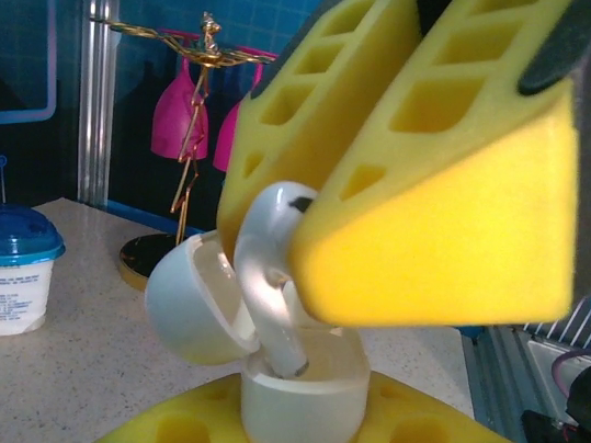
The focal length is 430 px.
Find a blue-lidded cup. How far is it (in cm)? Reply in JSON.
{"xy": [2, 248], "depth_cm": 38.3}
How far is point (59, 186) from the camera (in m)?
0.736
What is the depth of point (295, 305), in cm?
6.3
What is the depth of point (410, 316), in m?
0.058
